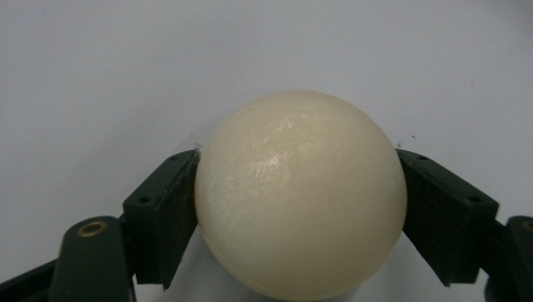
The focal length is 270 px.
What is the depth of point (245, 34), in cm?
13.8
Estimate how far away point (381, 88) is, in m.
0.13
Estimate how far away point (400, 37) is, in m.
0.14
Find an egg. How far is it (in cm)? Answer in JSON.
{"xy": [301, 191], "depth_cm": 7.0}
